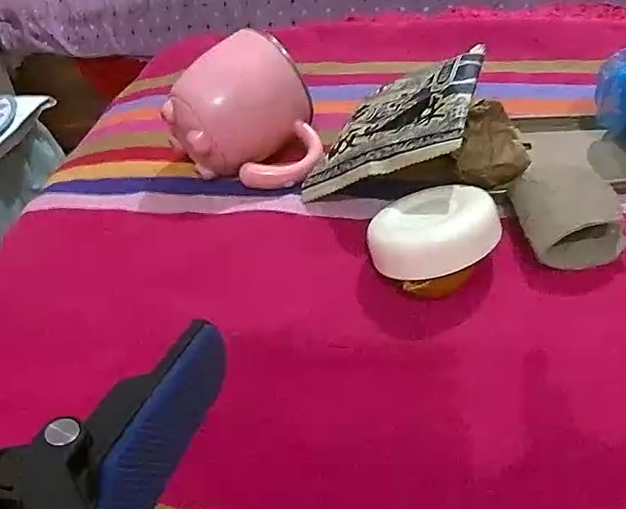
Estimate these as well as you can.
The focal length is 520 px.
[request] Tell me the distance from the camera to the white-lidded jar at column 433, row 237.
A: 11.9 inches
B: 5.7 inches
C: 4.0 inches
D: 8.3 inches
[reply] D
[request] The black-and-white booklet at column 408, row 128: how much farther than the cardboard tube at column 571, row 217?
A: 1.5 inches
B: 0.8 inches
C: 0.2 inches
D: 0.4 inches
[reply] A
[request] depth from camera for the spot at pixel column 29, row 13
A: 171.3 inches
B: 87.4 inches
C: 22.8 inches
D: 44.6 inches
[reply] D
